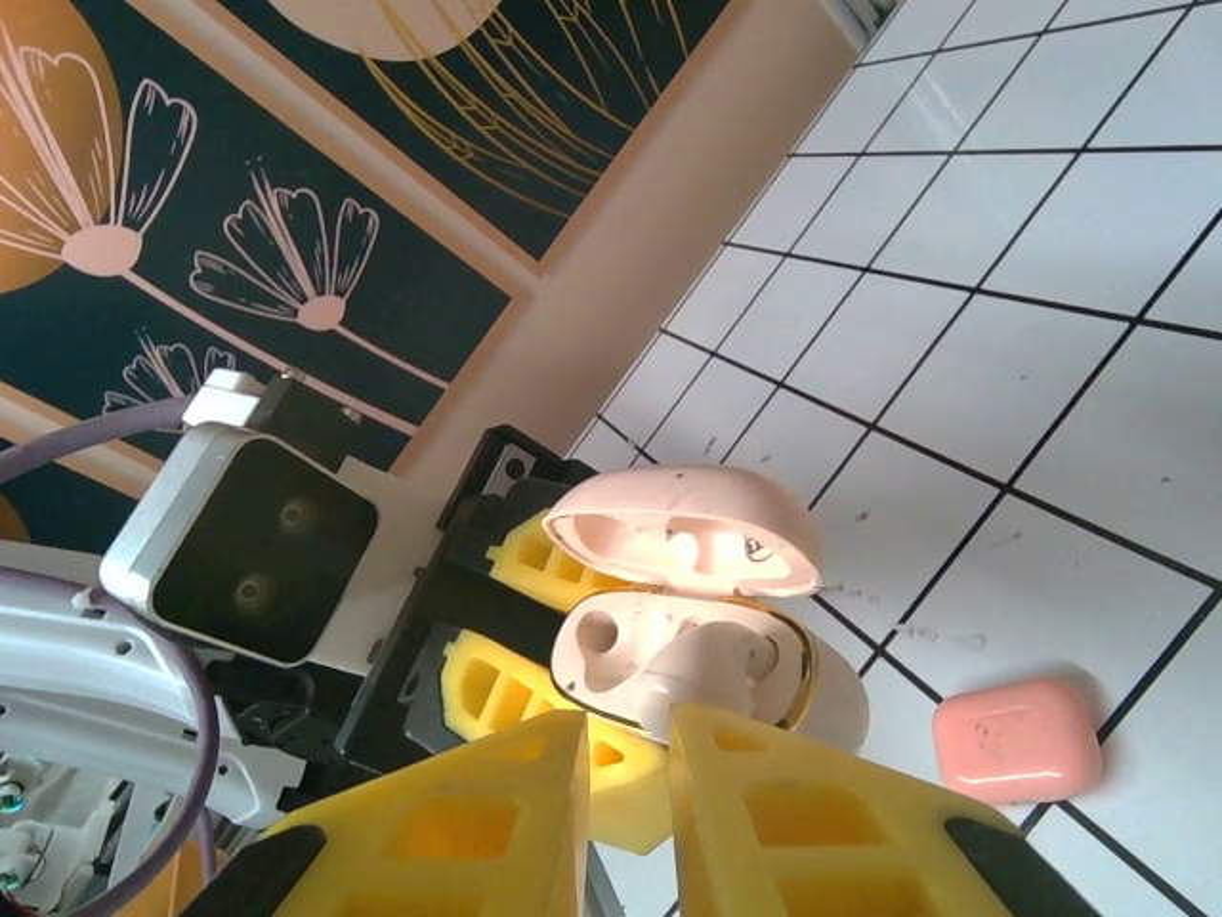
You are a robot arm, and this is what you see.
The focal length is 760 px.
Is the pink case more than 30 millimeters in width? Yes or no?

yes

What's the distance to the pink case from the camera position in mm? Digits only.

285

